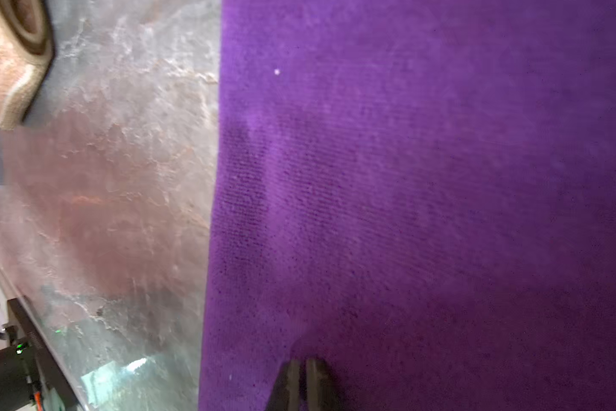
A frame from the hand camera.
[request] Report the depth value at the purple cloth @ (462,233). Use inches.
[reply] 3
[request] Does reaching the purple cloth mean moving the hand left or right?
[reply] right
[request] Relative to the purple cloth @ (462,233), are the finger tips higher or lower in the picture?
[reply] lower
